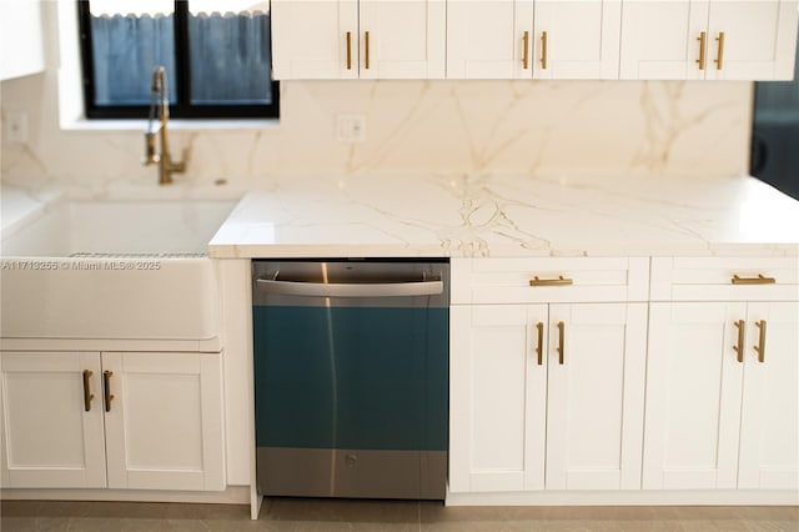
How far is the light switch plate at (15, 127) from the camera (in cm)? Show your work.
Endpoints: (16, 112), (16, 143)
Real size ≈ 10.6 cm
Apparent size = 143 - 112 = 31 px
Focal length ≈ 1170 px
Distance = focal length * real size / apparent size = 1170 * 10.6 / 31 = 400.1 cm
